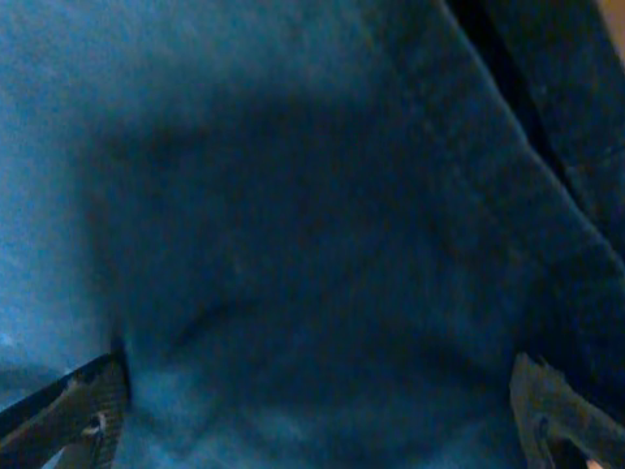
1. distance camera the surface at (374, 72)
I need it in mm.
82 mm
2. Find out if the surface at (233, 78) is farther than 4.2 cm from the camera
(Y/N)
Y
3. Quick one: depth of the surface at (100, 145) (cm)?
8.7 cm
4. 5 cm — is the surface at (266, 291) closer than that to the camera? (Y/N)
N
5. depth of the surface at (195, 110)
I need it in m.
0.085 m
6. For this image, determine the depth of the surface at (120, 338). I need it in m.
0.095 m
